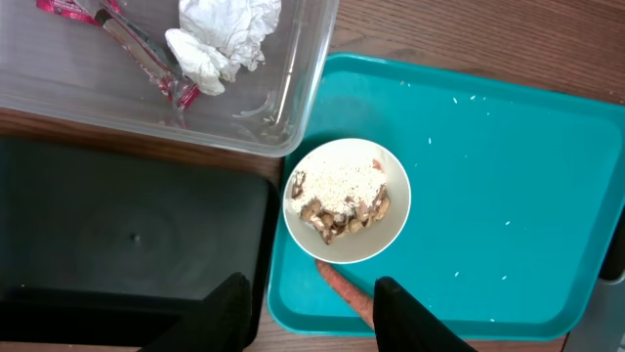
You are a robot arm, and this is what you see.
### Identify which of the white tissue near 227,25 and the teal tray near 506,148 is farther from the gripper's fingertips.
The teal tray.

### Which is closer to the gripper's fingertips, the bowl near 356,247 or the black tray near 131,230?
The bowl.

